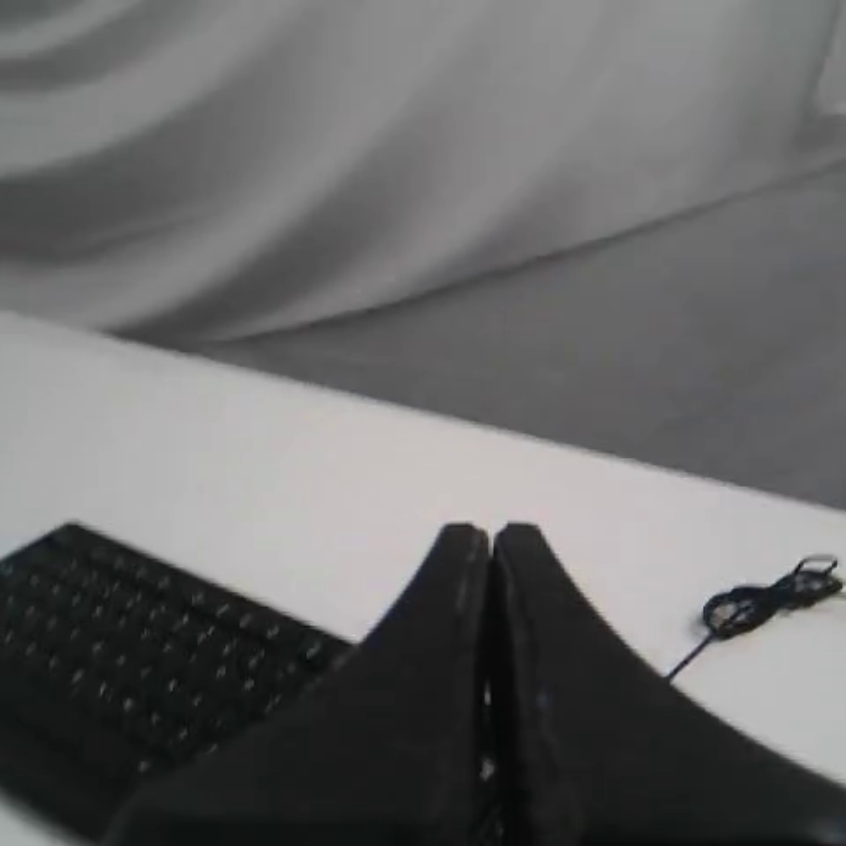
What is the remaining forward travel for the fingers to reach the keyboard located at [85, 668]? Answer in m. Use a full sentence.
Along the gripper's pointing direction, the keyboard located at [85, 668] lies ahead of the fingertips by 0.274m.

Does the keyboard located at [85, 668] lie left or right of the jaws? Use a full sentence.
Measured against the claw, the keyboard located at [85, 668] lies left.

